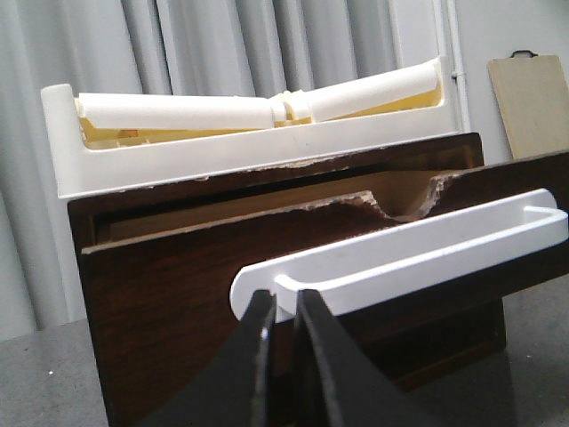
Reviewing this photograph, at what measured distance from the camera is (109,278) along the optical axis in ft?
0.571

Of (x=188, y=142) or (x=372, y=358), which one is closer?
(x=188, y=142)

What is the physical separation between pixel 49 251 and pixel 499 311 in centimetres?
70.6

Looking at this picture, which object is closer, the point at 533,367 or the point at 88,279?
the point at 88,279

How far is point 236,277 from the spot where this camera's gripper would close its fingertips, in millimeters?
80

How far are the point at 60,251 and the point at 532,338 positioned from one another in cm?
71.2

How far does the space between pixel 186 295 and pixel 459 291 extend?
0.488ft

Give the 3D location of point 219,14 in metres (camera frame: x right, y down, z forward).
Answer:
(-0.127, -0.349, 0.850)

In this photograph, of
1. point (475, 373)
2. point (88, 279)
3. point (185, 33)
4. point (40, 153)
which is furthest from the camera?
point (185, 33)

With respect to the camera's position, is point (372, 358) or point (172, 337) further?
point (372, 358)

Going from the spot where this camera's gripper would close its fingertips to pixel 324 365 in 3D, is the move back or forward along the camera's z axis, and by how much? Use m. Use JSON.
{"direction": "back", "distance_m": 0.039}

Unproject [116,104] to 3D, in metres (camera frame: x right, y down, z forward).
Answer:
(-0.111, -0.060, 0.288)

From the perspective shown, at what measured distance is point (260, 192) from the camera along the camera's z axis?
0.332 metres

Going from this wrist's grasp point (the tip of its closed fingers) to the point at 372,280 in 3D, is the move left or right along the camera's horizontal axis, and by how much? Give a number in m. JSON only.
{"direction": "right", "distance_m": 0.038}

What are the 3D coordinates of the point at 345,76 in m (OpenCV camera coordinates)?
(0.138, -0.271, 1.002)

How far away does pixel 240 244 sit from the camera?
194 millimetres

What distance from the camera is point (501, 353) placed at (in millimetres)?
412

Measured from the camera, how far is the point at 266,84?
0.928 m

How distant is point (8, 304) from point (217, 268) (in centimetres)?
68.9

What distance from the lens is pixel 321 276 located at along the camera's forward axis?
0.208 meters

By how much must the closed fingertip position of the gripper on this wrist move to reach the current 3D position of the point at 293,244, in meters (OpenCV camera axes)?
(0.005, -0.010, 0.089)

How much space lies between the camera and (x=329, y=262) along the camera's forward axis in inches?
8.28

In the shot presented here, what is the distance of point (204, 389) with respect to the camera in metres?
0.069

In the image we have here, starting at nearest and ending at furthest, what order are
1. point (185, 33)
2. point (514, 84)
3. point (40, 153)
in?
point (40, 153) → point (185, 33) → point (514, 84)

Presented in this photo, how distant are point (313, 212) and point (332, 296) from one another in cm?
4.4

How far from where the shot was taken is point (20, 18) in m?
0.696

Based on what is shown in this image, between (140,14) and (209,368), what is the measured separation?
82.4 centimetres
